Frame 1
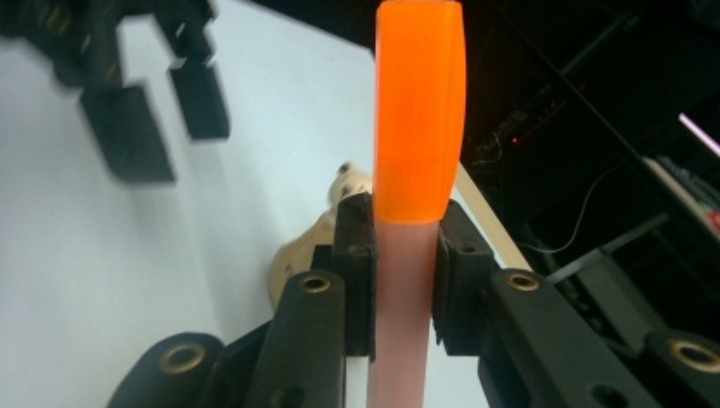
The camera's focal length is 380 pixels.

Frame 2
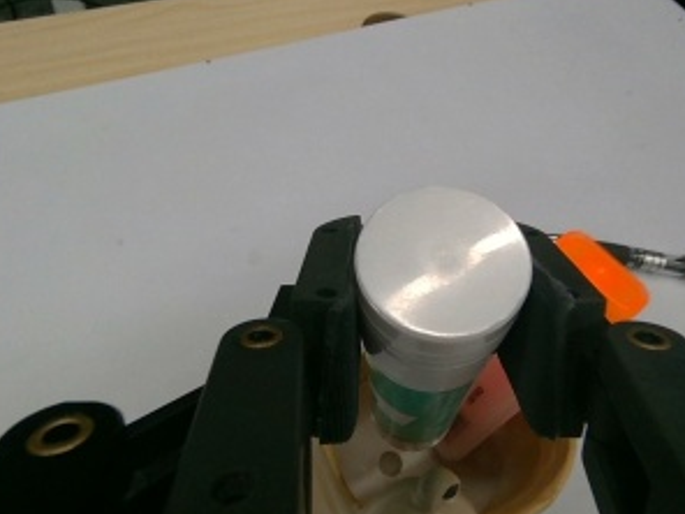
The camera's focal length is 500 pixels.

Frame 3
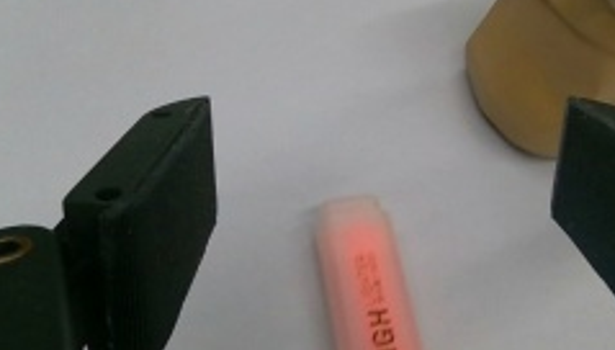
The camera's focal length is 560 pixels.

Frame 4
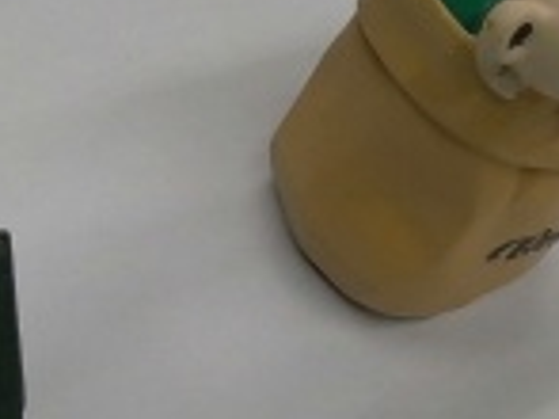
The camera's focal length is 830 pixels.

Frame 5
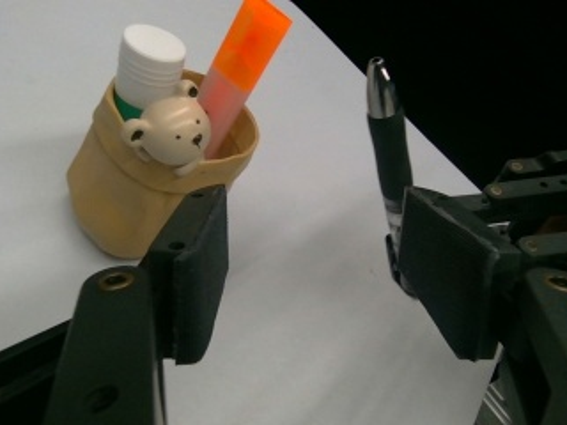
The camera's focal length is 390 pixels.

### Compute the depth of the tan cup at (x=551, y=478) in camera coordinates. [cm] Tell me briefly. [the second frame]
About 13.8 cm from the camera.

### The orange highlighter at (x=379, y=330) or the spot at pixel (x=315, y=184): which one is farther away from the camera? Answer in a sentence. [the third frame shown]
The spot at pixel (x=315, y=184) is further away.

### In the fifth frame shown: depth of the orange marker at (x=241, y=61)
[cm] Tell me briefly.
About 18.6 cm from the camera.

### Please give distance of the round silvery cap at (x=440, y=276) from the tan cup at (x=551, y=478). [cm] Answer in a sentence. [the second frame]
My estimate is 9.1 cm.

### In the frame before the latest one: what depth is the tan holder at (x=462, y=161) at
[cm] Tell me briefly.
Estimated at 16.9 cm.

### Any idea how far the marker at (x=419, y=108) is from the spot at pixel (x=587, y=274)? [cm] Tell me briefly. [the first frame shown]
Looks like 176.2 cm.

